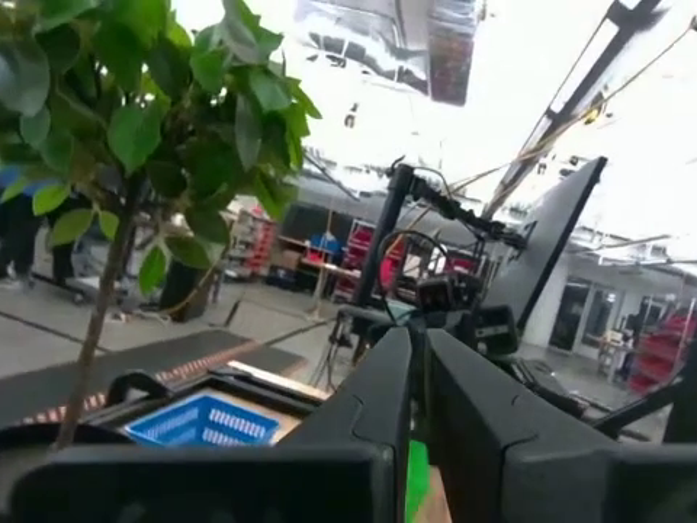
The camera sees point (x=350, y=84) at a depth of 466 cm.
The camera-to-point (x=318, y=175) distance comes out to 485 cm.
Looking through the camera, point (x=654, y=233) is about 391 cm away.
